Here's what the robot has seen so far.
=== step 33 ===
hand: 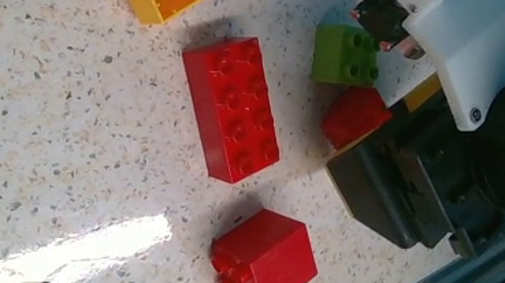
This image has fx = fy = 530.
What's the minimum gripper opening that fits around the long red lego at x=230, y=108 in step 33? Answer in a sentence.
It measures about 0.036 m.
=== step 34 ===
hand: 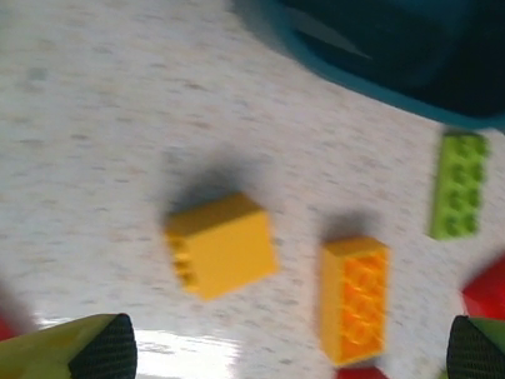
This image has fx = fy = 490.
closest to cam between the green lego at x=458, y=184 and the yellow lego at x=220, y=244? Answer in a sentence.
The closer one is the yellow lego.
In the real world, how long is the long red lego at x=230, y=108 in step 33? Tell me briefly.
Probably 0.064 m.
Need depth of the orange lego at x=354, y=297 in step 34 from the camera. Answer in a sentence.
It's roughly 0.259 m from the lens.
